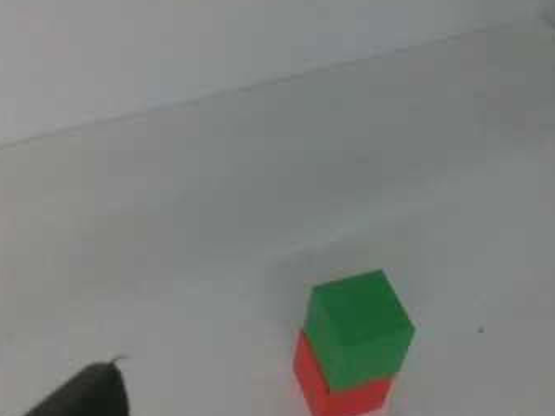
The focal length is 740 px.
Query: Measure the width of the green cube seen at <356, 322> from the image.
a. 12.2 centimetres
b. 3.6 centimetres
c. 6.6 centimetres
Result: c
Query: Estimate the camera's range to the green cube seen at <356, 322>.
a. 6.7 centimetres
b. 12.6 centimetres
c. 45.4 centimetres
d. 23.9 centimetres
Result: c
